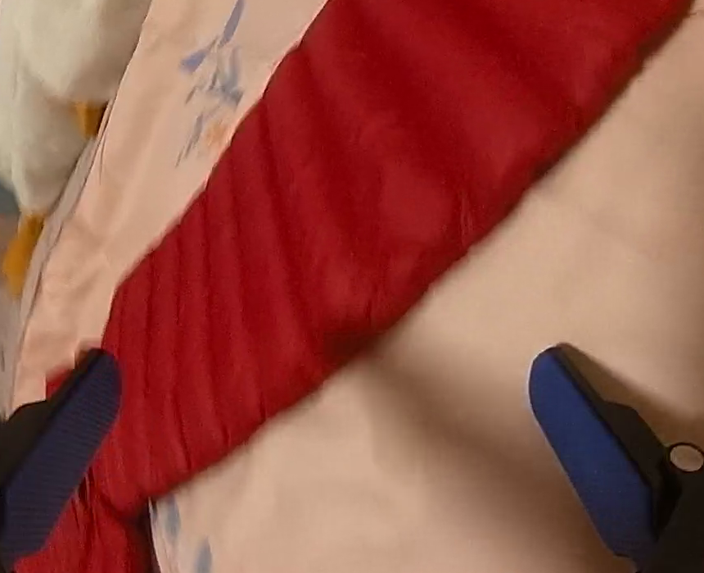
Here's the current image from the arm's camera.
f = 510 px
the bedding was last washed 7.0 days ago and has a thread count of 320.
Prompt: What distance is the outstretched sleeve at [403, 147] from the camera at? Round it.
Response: 14cm

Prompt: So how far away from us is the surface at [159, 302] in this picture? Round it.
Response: 26cm

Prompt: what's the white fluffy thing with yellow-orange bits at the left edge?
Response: it looks like part of a soft plush toy.

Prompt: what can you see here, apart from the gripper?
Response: red quilted garment, peach floral bedding, white plush toy

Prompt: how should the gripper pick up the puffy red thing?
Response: pinch a fold of the padded fabric and lift it slowly so it doesn't snag or tear.

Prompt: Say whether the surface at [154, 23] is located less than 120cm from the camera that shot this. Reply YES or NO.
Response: YES

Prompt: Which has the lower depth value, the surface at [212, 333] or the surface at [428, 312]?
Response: The surface at [428, 312]

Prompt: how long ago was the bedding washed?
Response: it was washed 7.0 days ago.

